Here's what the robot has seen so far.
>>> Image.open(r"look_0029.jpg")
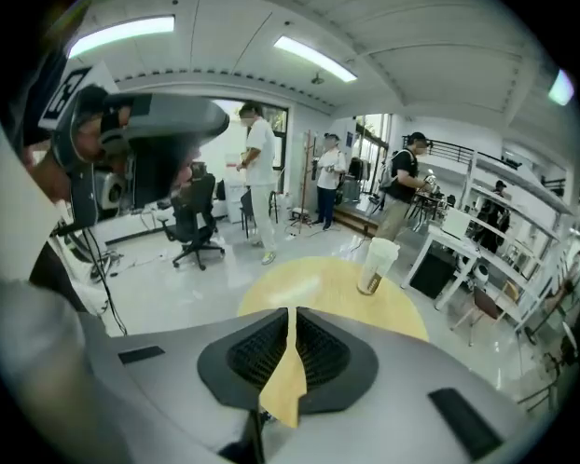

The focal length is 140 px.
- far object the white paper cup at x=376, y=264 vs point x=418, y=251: Point x=418, y=251
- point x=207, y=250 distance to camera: 5.8 ft
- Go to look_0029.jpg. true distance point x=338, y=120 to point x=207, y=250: 14.8 ft
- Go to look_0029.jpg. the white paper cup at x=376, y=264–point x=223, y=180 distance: 9.6 ft
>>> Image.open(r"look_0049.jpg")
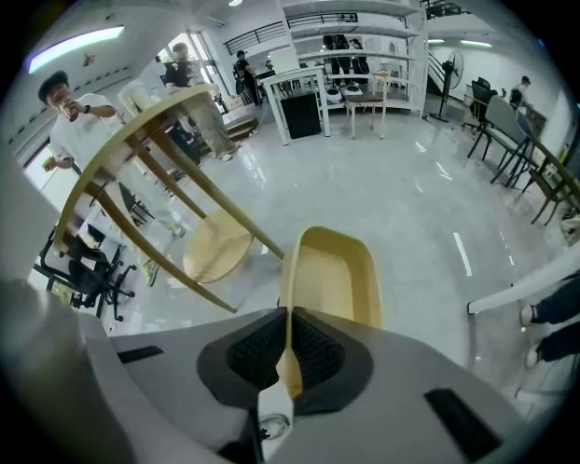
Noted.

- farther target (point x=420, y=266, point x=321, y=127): Point x=321, y=127
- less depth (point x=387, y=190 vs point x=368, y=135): Point x=387, y=190
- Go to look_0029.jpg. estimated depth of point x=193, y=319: 2.9 ft
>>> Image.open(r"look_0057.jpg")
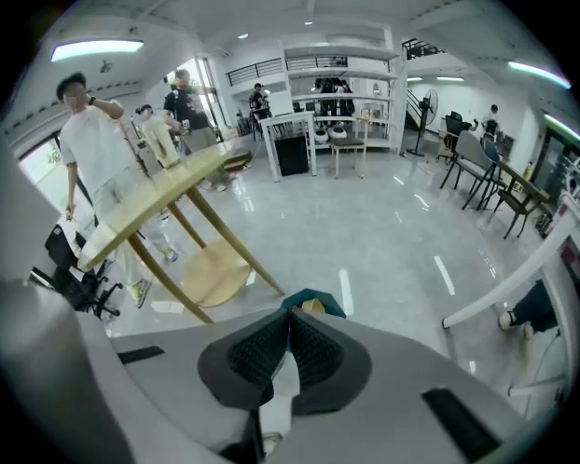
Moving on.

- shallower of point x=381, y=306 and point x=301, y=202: Point x=381, y=306
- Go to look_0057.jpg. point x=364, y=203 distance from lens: 4.0 ft
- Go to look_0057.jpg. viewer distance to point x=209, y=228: 4.5 ft
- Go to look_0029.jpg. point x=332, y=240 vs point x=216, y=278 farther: Point x=332, y=240
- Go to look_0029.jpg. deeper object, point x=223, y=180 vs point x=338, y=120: Point x=338, y=120
